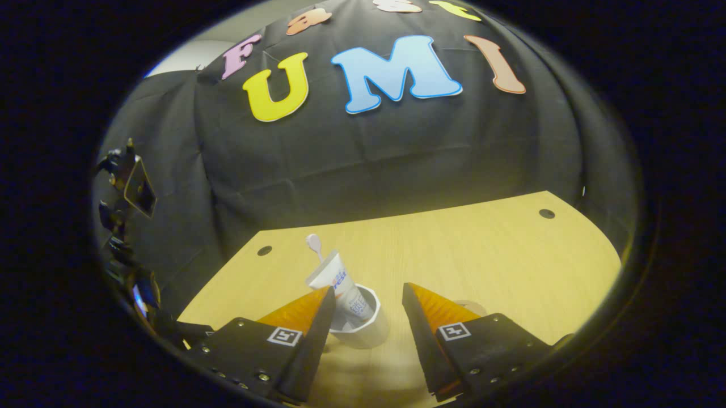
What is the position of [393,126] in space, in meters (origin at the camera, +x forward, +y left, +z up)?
(0.455, -0.100, 0.304)

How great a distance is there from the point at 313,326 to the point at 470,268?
0.281m

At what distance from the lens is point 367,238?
459mm

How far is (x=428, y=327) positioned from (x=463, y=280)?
215mm

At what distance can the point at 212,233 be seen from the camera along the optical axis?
0.701m

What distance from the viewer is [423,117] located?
415 mm

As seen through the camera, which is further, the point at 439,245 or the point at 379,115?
the point at 379,115

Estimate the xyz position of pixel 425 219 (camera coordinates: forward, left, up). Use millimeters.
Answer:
(464, -176, 7)

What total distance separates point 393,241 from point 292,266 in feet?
0.834

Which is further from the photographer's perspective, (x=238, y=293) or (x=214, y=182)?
(x=214, y=182)

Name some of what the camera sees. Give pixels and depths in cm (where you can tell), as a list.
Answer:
- cup [363,328]: 14.6 cm
- toothpaste [340,280]

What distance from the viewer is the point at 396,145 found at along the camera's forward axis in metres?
0.480

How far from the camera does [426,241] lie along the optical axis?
1.237 feet

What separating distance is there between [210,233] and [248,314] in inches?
25.45

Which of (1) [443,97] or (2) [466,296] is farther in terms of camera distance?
(1) [443,97]

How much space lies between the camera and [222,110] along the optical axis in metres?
0.540

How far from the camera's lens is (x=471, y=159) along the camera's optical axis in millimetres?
429

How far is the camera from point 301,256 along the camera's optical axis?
46.7cm
